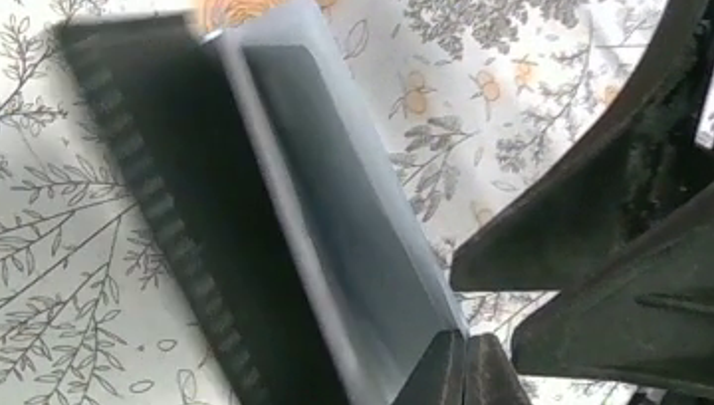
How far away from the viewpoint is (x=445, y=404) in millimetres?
107

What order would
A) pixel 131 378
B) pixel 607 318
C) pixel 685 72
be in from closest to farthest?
1. pixel 607 318
2. pixel 685 72
3. pixel 131 378

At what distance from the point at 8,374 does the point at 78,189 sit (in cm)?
6.1

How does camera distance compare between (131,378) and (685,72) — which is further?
(131,378)

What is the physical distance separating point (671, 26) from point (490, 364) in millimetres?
173

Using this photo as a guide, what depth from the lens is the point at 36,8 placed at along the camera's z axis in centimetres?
29.7

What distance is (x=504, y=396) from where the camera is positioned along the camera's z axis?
0.353ft

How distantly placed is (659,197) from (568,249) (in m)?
0.034

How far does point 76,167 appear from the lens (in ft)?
0.944

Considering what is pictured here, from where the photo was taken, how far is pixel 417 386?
113 mm

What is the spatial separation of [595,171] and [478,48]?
169 millimetres

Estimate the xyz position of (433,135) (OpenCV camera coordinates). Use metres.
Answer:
(0.035, -0.029, 0.375)

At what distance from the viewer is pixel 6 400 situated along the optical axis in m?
0.256

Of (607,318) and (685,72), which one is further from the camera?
(685,72)

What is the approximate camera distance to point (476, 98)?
15.63 inches

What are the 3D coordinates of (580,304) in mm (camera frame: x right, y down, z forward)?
(55, 25, 205)

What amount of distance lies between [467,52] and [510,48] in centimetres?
3.0

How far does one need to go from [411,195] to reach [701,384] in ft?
0.558

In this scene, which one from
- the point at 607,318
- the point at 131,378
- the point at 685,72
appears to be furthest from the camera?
the point at 131,378

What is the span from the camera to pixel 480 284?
256 millimetres

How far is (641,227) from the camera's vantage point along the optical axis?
0.865ft

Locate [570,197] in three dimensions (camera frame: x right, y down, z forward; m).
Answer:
(0.065, -0.001, 0.254)
